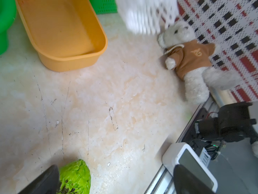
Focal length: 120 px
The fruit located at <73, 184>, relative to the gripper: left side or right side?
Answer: left
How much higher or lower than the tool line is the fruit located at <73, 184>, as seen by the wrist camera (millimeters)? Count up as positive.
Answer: -93
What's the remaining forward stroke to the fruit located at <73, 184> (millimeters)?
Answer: 46
